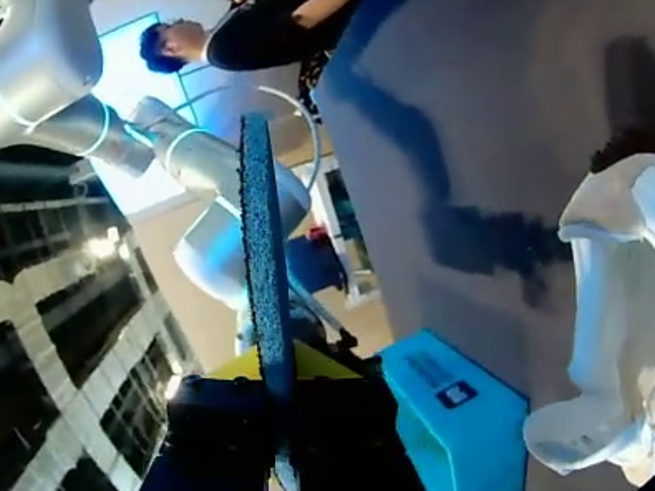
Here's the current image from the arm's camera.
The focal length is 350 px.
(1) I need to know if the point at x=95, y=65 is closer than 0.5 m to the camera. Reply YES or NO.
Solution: YES.
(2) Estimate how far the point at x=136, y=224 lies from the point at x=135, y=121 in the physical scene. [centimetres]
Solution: Just about 191.3 cm.
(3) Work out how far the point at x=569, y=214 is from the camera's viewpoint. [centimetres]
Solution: Depth: 15.6 cm.
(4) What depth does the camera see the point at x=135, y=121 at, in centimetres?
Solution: The camera is 47.3 cm from the point at x=135, y=121.
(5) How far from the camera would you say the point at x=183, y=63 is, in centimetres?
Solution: About 122.7 cm from the camera.
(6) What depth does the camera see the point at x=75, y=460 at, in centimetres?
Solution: Around 325.5 cm.
